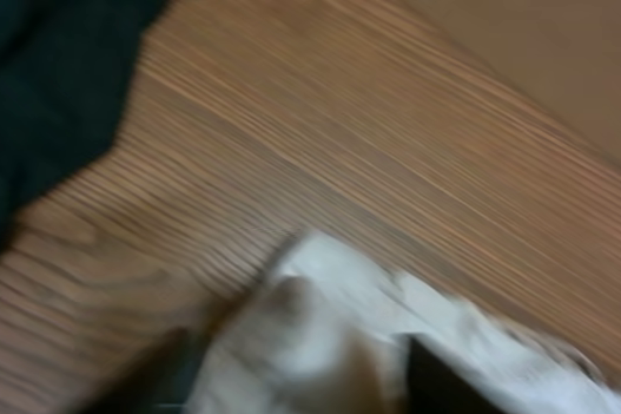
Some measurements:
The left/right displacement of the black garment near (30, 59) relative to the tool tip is 12.8 centimetres to the left.
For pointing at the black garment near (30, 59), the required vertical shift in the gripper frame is up.
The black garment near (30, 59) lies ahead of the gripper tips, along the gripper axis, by 12.2 centimetres.
